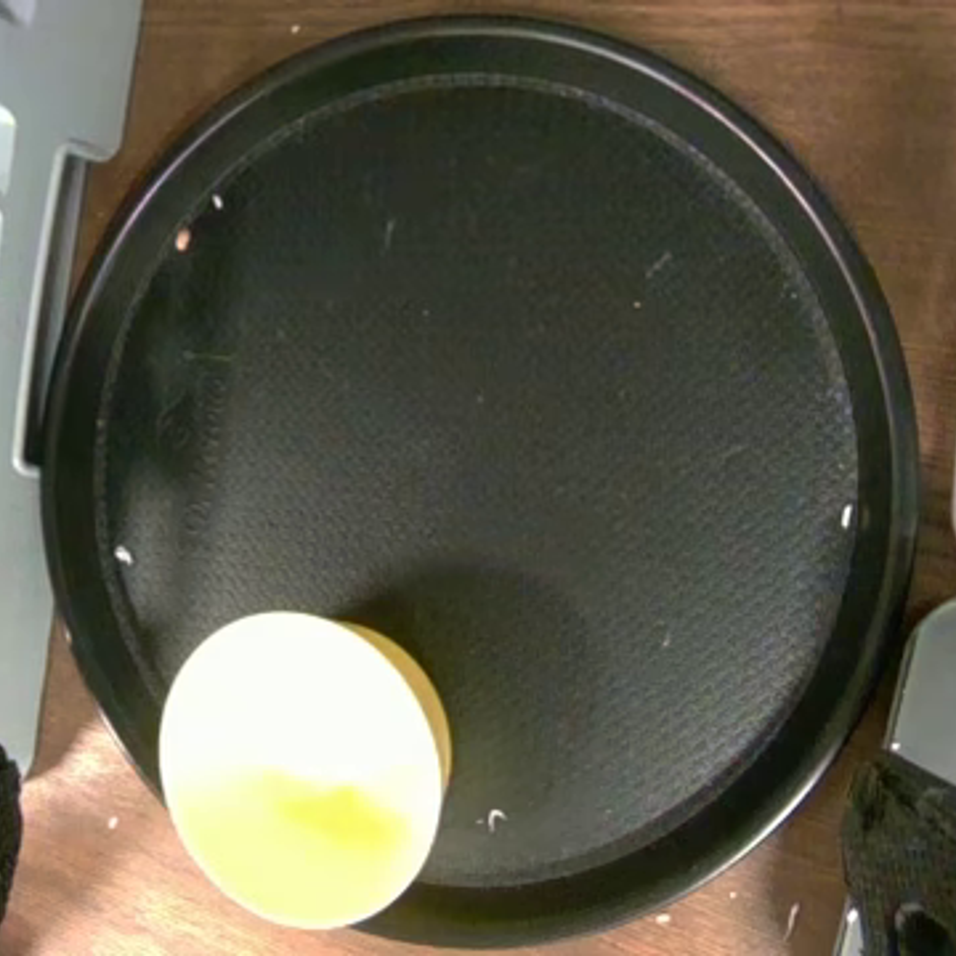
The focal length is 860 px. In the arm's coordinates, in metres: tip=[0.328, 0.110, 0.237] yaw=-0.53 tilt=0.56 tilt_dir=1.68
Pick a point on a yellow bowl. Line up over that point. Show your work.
Yellow bowl: pixel (306, 731)
Where the gripper would land: (658, 577)
Error right in the image ≈ -0.142 m
Error up in the image ≈ -0.070 m
Image right, in the arm's axes = (cos(yaw), sin(yaw)) = (cos(-0.53), sin(-0.53)) = (0.863, -0.506)
Image up, in the arm's axes = (-sin(yaw), cos(yaw)) = (0.506, 0.863)
Move = error right * image right + error up * image up = -0.142 * (0.863, -0.506) + (-0.070) * (0.506, 0.863) = (-0.158, 0.011) m
Goal = tip + move = (0.328, 0.110) + (-0.158, 0.011) = (0.170, 0.121) m
Length of the move = sqrt((-0.158)^2 + 0.011^2) = 0.158 m
Lined up before the move (within 0.02 m)? 0.158 >= 0.02, so no
